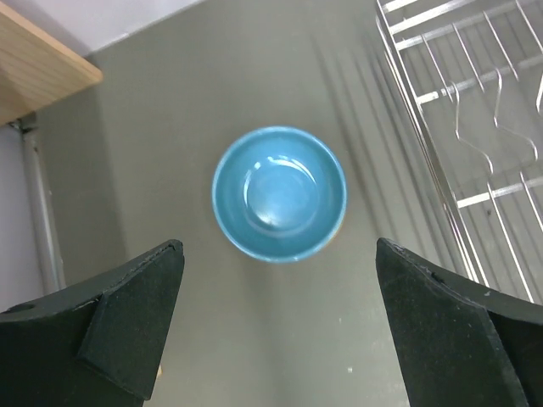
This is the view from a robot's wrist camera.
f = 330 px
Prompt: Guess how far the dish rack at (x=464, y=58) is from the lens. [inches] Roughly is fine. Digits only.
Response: 13

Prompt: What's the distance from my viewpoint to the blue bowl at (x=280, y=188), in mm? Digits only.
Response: 327

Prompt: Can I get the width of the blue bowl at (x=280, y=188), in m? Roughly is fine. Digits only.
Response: 0.12

